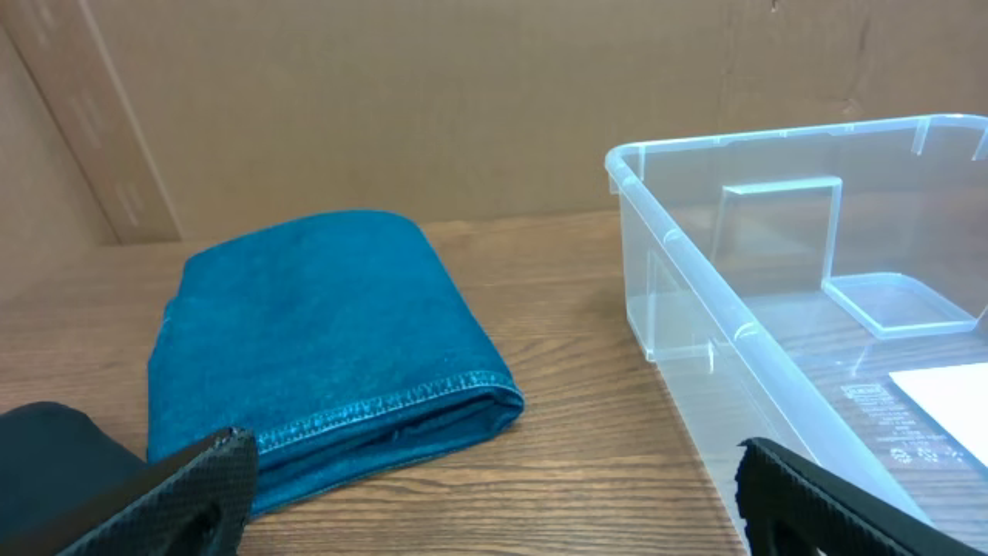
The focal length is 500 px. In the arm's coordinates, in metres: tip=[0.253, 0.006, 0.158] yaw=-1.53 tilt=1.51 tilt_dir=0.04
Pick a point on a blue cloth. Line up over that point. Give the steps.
Blue cloth: at (324, 349)
Going straight down, the gripper lands: below the picture
Offset right in the picture: about -0.116 m
Offset up in the picture: about 0.190 m
Picture right, in the arm's axes = (cos(yaw), sin(yaw)) = (cos(-1.53), sin(-1.53)) = (0.041, -0.999)
Picture up, in the arm's axes = (-sin(yaw), cos(yaw)) = (0.999, 0.041)
Move = offset right * picture right + offset up * picture up = -0.116 * (0.041, -0.999) + 0.190 * (0.999, 0.041) = (0.185, 0.124) m
Target = tip + move = (0.253, 0.006) + (0.185, 0.124) = (0.438, 0.130) m
Length of the move = sqrt(0.185^2 + 0.124^2) = 0.223 m
Lined up already (within 0.02 m)? 0.223 >= 0.02, so no
